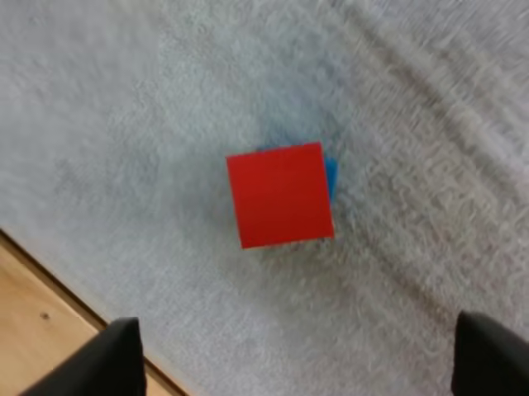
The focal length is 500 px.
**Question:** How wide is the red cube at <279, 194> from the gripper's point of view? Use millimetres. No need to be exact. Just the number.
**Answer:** 40

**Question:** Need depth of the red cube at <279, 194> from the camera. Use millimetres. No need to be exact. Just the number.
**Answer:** 216

